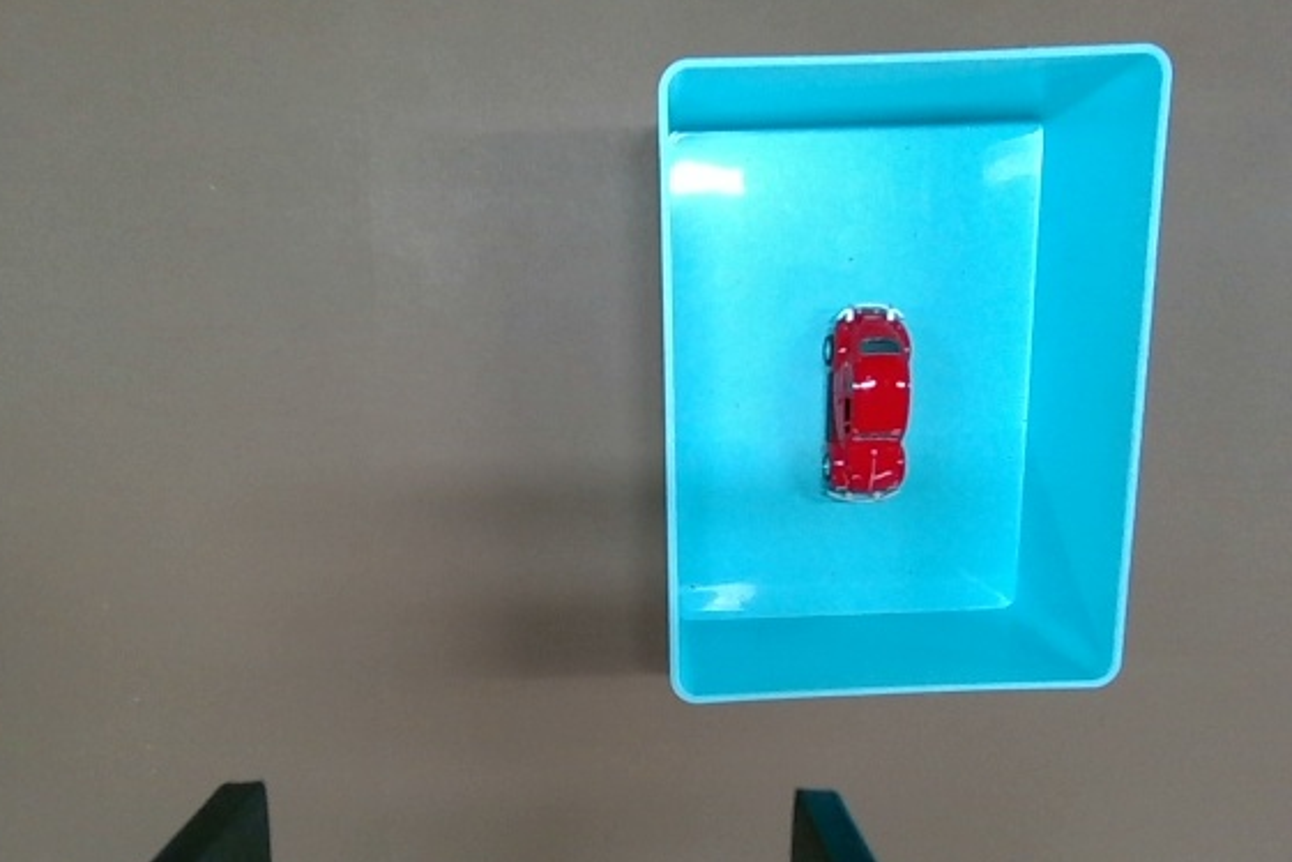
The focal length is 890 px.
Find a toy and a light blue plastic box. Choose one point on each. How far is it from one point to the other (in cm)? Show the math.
Toy: at (864, 351), depth: about 50.3 cm
Light blue plastic box: at (973, 190), depth: about 52.3 cm
Gap across the image: about 12.1 cm
Depth gap = 52.3 - 50.3 = 2.0 cm
Straight-line distance = sqrt(gap across the image^2 + depth gap^2) = sqrt(12.1^2 + 2.0^2) = 12.3 cm
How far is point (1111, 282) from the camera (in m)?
0.462
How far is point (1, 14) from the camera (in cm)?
50.0
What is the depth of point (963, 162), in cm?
52.0
